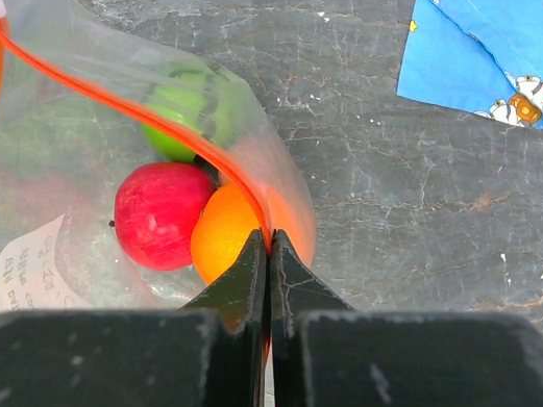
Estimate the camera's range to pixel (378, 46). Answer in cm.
38 centimeters
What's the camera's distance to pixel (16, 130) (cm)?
35 centimeters
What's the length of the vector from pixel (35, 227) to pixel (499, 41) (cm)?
46 centimeters
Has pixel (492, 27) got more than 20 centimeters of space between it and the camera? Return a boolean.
true
